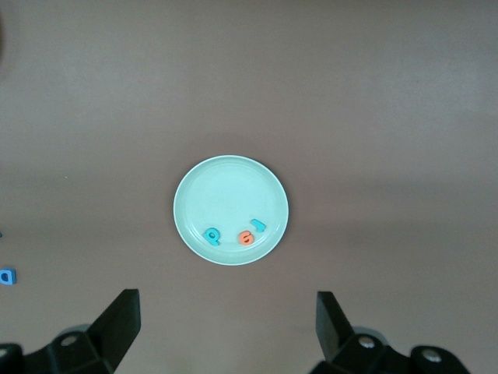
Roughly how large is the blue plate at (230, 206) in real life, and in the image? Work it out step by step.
Real span ≈ 19.8 cm
Edge pixels: (173, 210), (288, 210)
Span in pixels = 288 - 173 = 115 px
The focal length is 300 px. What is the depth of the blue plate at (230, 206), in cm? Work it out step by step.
Distance from the camera = focal length × real span / span in pixels = 300 × 19.8 / 115 = 51.7 cm
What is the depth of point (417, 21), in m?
0.467
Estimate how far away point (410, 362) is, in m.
0.098
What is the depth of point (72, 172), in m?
0.534
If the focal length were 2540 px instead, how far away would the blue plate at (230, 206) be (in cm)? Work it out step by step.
Distance from the camera = focal length × real span / span in pixels = 2540 × 19.8 / 115 = 437.3 cm
